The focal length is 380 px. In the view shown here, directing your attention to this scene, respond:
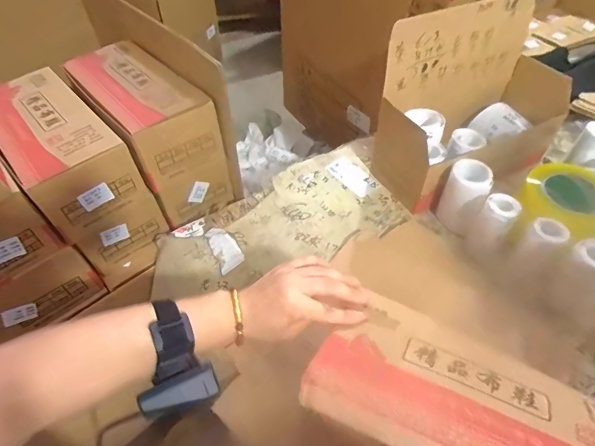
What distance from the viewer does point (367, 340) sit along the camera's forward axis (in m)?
0.37

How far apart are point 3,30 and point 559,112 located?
40.86 inches

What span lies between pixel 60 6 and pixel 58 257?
50.3 cm

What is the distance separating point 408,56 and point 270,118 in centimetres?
76.1

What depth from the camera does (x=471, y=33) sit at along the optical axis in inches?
24.14

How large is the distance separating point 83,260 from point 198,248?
166 mm

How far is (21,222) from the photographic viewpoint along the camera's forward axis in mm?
476

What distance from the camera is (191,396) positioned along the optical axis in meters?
0.35

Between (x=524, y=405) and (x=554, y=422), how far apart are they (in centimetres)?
2.2

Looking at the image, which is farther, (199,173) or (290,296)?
(199,173)

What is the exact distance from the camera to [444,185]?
0.60 metres

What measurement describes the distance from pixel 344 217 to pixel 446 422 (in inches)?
15.29

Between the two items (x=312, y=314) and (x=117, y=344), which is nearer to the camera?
(x=117, y=344)

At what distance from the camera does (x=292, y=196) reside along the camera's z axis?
2.207 feet

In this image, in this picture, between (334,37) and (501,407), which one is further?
(334,37)

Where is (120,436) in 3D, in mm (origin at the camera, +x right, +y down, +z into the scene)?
(-233, 281, 502)

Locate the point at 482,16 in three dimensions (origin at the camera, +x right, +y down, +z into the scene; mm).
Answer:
(294, -327, 605)

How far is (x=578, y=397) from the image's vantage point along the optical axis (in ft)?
1.10

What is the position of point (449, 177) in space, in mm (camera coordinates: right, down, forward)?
(232, -70, 582)

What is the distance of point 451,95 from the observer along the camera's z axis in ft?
2.23

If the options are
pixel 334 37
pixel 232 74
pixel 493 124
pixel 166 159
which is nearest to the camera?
pixel 166 159

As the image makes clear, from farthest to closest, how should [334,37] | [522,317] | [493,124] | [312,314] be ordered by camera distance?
[334,37] > [493,124] > [522,317] > [312,314]

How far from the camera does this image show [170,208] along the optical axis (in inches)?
25.30
